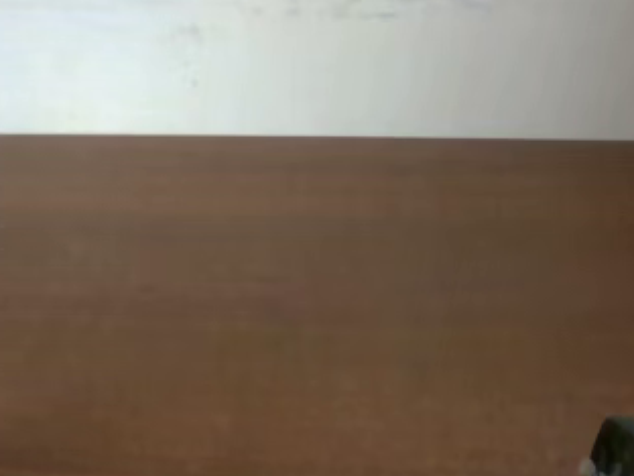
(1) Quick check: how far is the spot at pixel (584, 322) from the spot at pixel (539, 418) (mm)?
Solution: 90 millimeters
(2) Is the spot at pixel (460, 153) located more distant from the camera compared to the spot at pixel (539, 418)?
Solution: yes
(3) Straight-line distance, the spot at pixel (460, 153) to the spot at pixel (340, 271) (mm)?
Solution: 223 millimeters
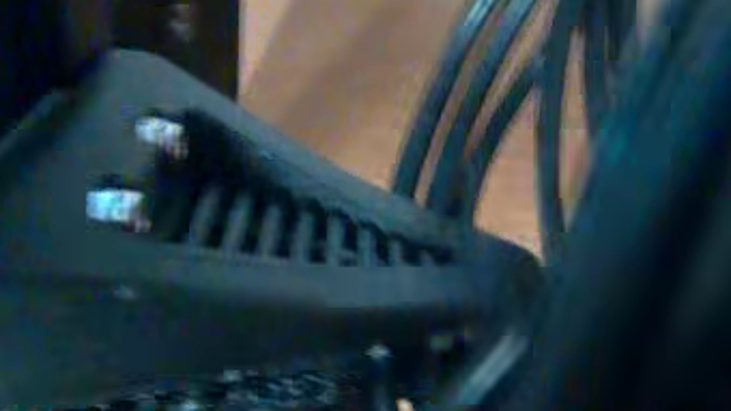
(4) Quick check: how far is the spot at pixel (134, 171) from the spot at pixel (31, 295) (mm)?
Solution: 24 millimeters
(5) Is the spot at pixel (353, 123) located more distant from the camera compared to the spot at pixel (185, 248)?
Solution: yes
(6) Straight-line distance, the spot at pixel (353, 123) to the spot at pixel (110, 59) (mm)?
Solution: 461 millimeters
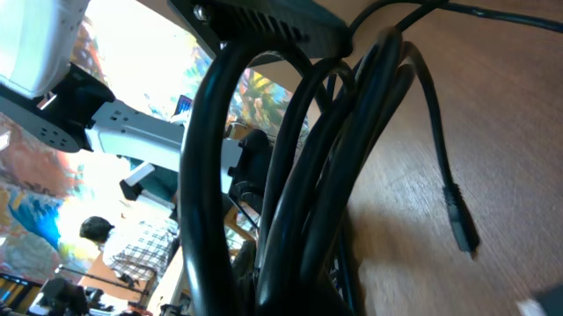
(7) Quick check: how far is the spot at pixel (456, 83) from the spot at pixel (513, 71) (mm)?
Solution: 65 millimeters
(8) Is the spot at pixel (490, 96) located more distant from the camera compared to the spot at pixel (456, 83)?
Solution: no
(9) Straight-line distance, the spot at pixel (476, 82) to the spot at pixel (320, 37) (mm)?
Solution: 294 millimeters
